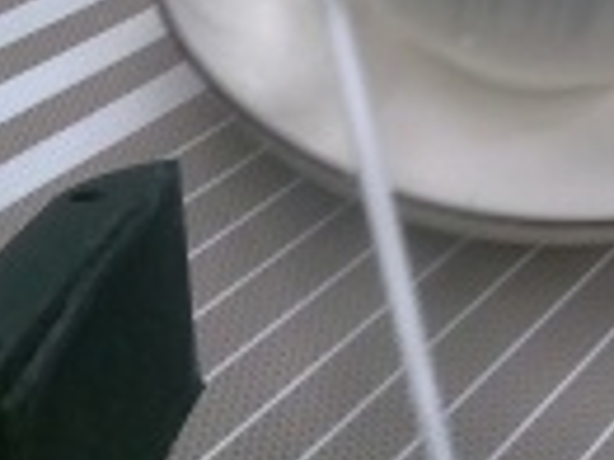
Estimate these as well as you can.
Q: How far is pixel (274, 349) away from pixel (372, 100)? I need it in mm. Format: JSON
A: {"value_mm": 76}
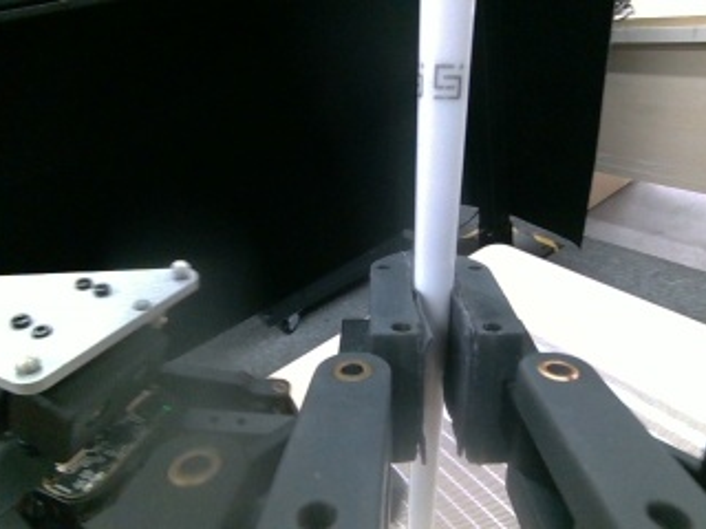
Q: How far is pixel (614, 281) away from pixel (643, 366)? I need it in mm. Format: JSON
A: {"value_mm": 1251}
